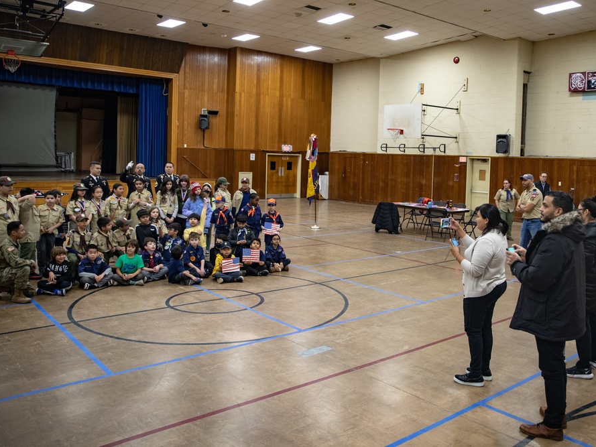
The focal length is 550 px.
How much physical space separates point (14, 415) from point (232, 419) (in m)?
1.71

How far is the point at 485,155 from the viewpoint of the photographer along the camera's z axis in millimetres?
19812

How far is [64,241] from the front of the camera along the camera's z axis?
30.5 ft

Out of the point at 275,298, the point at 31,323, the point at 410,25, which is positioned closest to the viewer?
the point at 31,323

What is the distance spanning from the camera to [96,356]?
566 cm

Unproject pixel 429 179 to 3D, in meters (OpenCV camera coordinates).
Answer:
(5.24, -1.74, 21.79)

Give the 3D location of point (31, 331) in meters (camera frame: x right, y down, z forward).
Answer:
(-3.06, 1.24, 6.41)

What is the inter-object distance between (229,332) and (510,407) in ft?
10.6

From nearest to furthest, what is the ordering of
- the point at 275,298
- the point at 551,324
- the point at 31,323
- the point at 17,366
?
the point at 551,324, the point at 17,366, the point at 31,323, the point at 275,298

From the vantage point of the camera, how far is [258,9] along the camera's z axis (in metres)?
17.1

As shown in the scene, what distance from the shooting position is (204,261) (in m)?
9.28

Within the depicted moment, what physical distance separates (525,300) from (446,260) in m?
7.59

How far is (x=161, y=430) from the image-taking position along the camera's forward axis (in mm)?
4151

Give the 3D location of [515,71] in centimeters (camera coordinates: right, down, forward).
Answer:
(741, -518, 1853)

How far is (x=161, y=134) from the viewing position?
22592mm

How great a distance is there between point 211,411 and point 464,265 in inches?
97.1

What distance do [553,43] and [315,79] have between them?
10667 millimetres

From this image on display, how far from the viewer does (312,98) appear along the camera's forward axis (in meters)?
25.6

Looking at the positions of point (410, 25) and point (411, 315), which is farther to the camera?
point (410, 25)

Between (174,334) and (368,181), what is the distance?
18765 mm

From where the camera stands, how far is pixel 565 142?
714 inches

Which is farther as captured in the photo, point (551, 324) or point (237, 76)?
point (237, 76)

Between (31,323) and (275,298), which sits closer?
(31,323)
